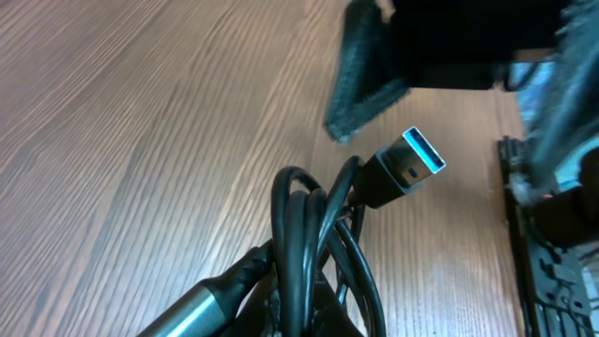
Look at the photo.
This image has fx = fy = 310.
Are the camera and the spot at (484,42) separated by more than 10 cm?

Yep

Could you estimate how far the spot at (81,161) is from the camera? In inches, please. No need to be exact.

13 in

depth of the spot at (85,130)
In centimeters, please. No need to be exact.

34 cm

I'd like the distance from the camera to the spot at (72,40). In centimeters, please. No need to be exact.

40 cm

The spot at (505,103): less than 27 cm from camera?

Nope

